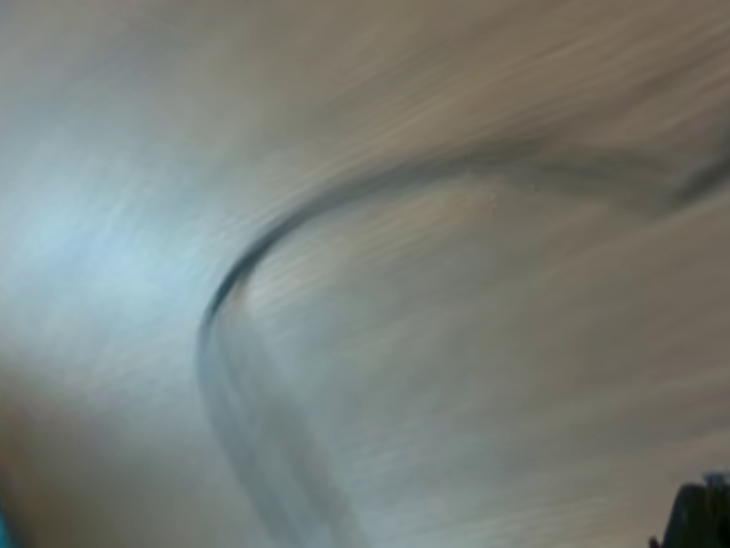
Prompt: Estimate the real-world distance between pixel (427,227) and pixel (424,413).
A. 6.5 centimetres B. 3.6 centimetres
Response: A. 6.5 centimetres

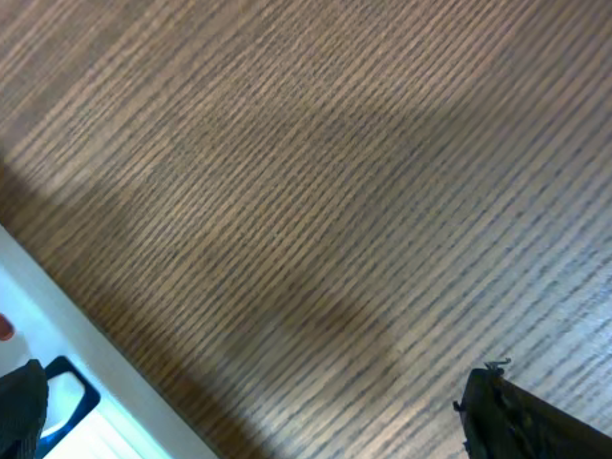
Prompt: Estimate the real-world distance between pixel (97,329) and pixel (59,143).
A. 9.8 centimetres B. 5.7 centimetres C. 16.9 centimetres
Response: B. 5.7 centimetres

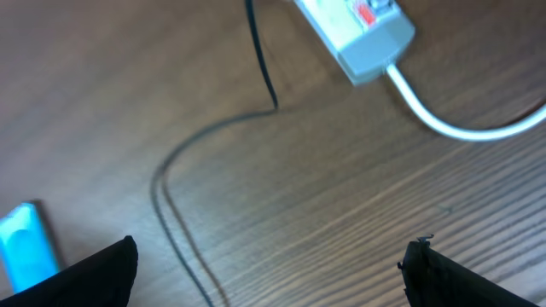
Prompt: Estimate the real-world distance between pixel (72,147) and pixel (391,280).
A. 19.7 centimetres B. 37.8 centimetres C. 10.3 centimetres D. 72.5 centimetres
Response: B. 37.8 centimetres

